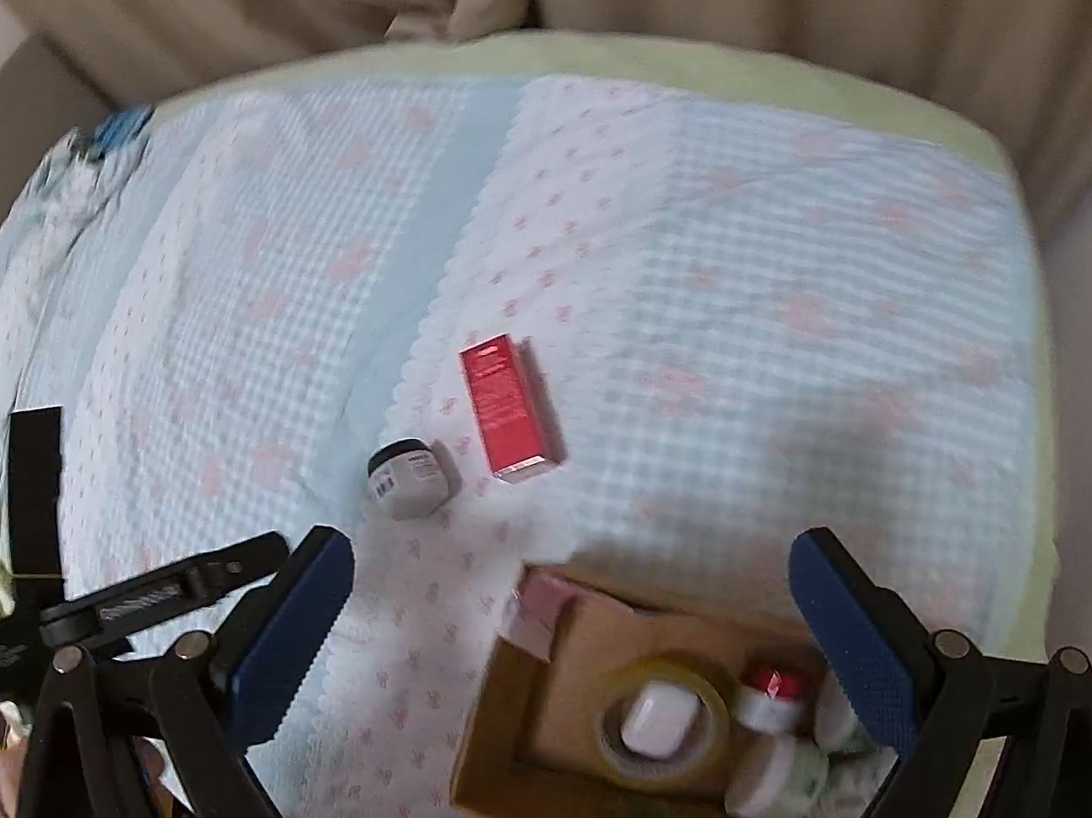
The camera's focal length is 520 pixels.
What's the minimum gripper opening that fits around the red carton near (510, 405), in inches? 1.6 inches.
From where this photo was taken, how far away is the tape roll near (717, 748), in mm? 257 millimetres.
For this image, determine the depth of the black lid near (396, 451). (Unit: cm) 35.1 centimetres.
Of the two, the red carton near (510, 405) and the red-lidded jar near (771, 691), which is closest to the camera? The red-lidded jar.
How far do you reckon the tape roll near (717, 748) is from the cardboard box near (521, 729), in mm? 134 millimetres.
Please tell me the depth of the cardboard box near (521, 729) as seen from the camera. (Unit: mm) 301 millimetres.
